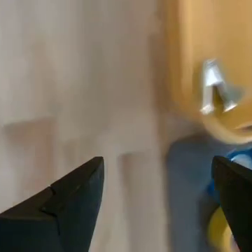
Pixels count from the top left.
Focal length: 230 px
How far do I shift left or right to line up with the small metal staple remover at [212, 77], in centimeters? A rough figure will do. 6 cm right.
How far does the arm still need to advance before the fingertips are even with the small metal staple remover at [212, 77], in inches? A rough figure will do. Approx. 5 in.
